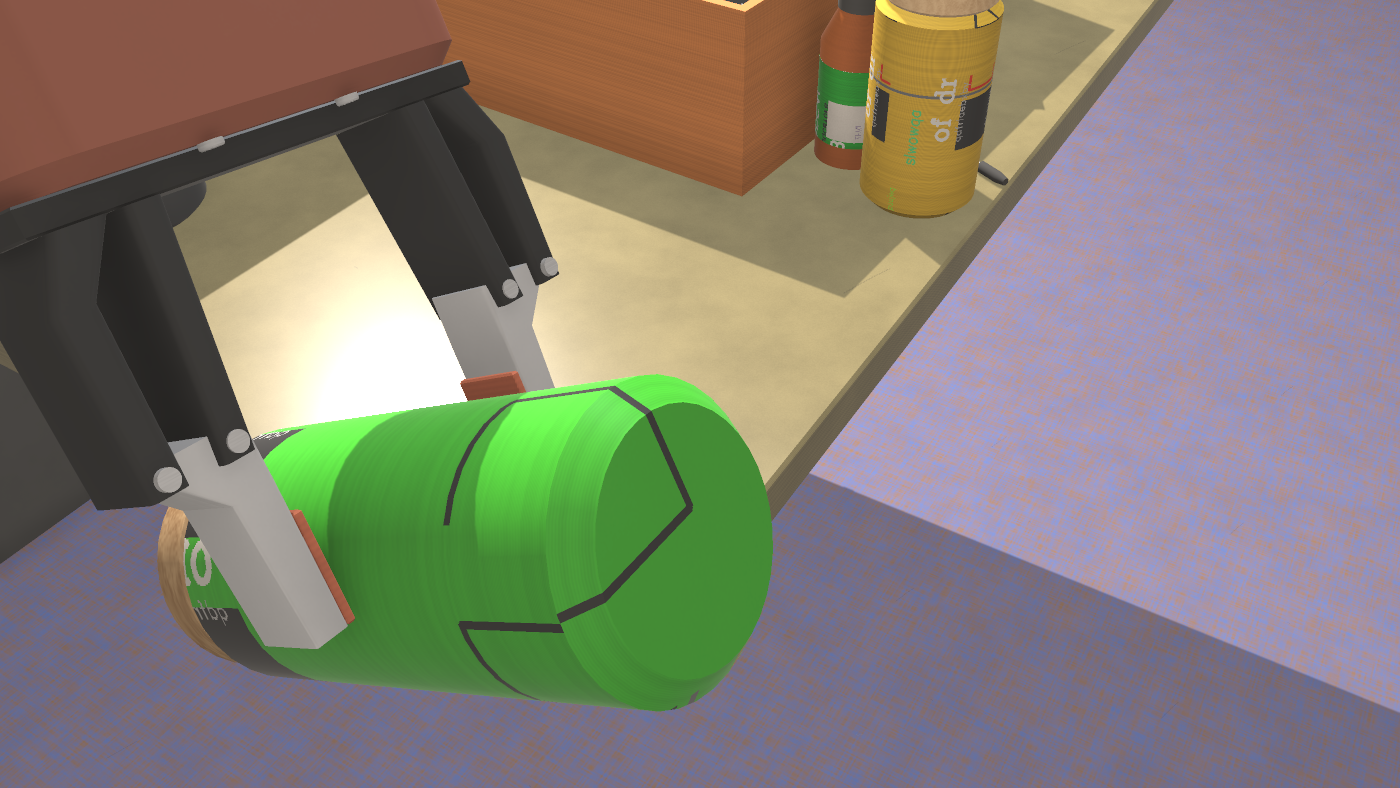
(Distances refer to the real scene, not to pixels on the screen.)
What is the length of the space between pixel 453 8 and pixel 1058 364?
120.7 cm

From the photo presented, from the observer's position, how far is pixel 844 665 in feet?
4.45

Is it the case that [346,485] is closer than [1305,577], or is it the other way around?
[346,485]

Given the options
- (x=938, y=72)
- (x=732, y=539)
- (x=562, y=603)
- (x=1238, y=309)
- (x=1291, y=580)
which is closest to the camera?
(x=562, y=603)

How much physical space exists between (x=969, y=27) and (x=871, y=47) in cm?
8.8

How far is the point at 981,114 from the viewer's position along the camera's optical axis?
27.14 inches

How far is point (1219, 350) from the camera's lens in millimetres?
1787

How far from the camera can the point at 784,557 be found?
4.859ft

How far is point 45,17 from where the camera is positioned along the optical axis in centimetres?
19.8

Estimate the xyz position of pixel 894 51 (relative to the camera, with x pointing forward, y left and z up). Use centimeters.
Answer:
(66.3, -10.8, 19.1)

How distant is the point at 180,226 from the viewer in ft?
2.38

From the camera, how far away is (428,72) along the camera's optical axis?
10.62 inches

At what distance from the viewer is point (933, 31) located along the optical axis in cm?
64.4

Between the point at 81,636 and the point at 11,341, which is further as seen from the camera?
the point at 81,636

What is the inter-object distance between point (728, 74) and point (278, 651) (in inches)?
20.07

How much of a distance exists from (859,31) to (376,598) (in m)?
0.57

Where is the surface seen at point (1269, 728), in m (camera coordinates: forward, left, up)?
(1.289, -0.617, -0.363)
